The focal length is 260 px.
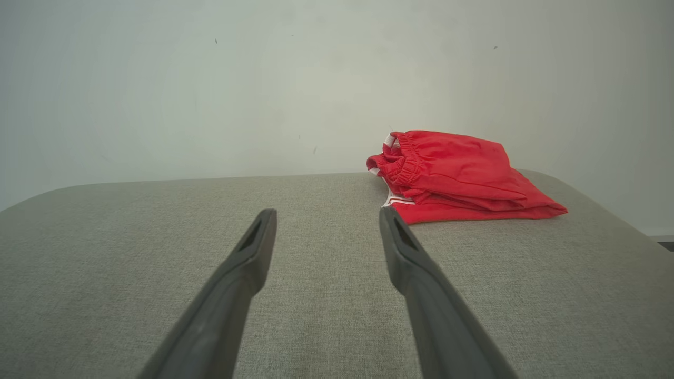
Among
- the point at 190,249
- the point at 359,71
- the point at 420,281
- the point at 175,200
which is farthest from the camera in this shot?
the point at 359,71

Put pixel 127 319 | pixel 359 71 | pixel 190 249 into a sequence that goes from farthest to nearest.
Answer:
pixel 359 71 > pixel 190 249 > pixel 127 319

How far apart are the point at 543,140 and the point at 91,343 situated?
75.0cm

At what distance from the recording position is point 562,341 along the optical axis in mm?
170

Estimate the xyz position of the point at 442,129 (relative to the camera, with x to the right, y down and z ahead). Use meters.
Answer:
(0.218, -0.169, 0.535)

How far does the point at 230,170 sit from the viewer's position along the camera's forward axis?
1.999ft

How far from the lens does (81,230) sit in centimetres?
31.2

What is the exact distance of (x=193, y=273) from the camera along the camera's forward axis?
239 millimetres

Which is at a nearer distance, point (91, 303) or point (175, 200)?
point (91, 303)

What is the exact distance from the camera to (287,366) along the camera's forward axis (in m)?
0.169

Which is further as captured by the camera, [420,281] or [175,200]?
[175,200]

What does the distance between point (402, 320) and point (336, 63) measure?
47.6 cm

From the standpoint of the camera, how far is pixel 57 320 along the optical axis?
0.204 m

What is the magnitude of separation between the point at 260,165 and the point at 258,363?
1.614ft

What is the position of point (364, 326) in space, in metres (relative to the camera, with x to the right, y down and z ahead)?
(0.020, 0.086, 0.189)

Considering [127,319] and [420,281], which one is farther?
[127,319]

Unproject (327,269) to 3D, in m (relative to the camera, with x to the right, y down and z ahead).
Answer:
(-0.009, 0.054, 0.237)

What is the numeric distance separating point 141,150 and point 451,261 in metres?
0.703

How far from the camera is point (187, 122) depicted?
56.5cm

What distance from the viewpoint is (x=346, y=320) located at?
0.194m

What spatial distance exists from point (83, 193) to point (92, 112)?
0.269 meters

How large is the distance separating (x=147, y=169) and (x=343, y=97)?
1.652 feet

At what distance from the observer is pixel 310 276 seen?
230 millimetres
